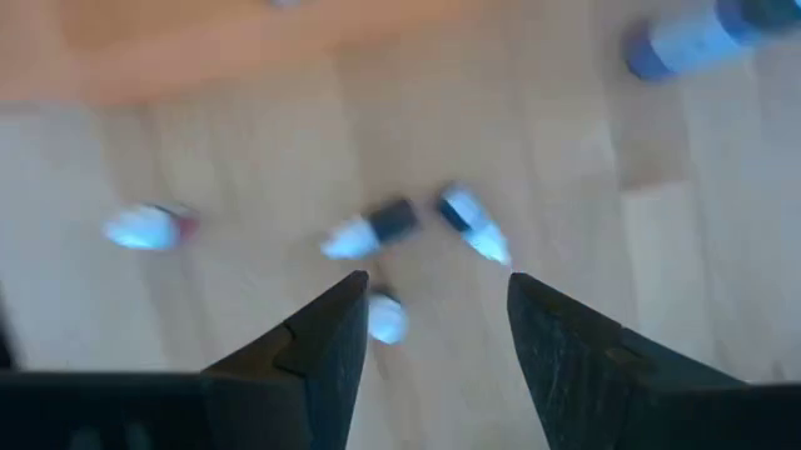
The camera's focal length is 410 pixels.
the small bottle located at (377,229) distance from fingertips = 4 in.
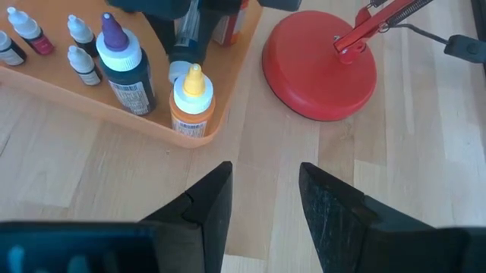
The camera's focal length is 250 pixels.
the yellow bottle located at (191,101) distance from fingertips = 3 in.
